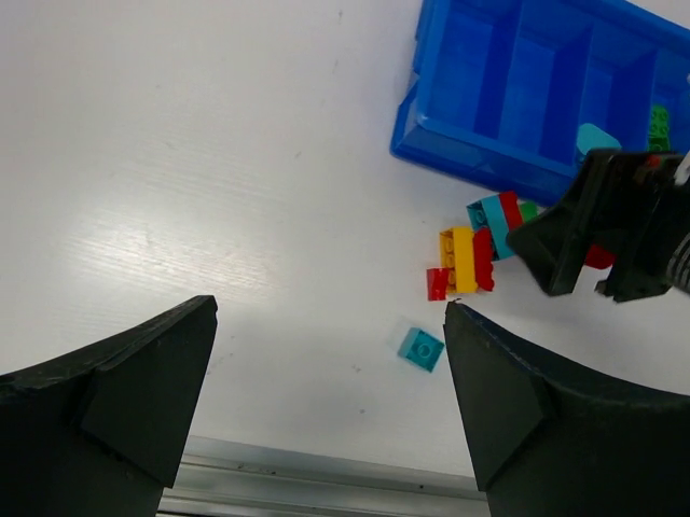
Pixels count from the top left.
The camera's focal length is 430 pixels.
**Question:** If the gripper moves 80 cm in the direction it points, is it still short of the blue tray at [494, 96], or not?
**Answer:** No

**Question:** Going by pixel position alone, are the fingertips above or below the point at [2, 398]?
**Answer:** Above

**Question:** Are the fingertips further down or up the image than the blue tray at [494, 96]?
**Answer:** Down

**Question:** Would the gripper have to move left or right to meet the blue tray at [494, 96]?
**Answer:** Right

